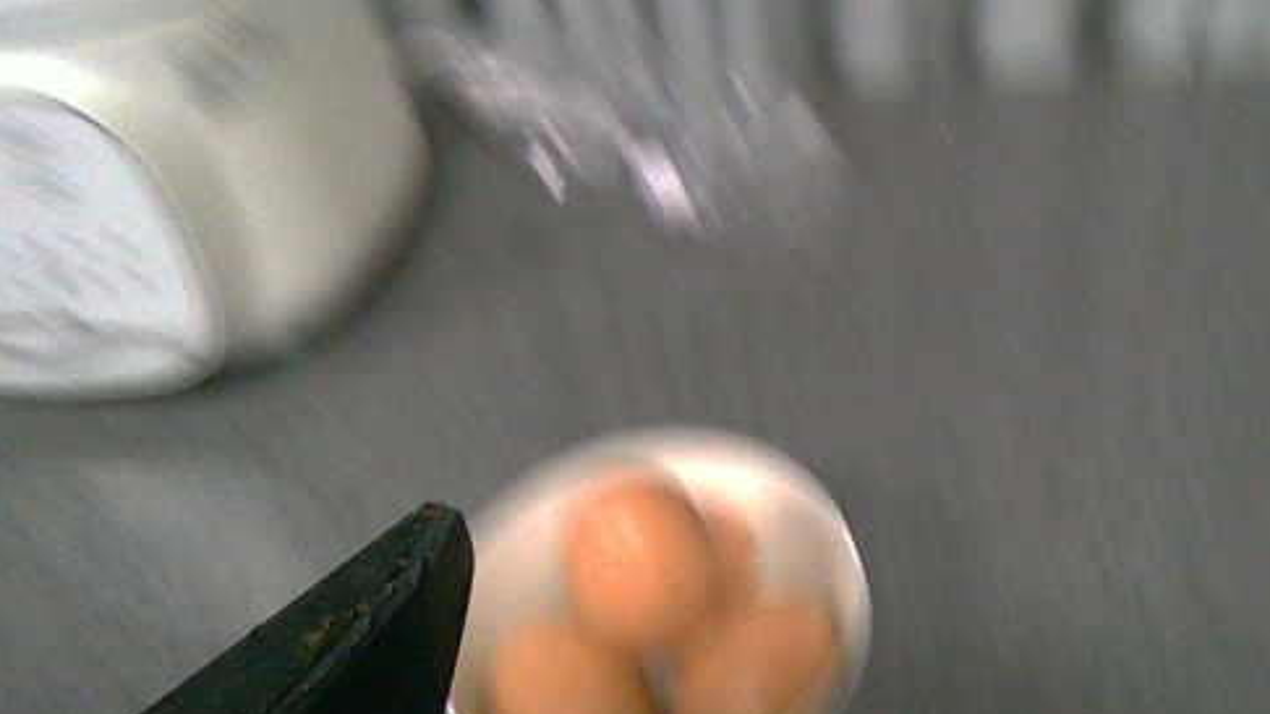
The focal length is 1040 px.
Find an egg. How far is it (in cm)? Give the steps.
Location: (570, 707)
Opposite edges: (490, 691), (654, 707)
Size in pixels = √((654 - 490)² + (707 - 691)²) = 165 px
Physical size ≈ 4.4 cm
Depth = focal length · physical size / size in pixels = 1040 · 4.4 / 165 = 27.7 cm
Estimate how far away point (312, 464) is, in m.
0.404
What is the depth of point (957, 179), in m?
0.557
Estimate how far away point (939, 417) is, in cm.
40.7
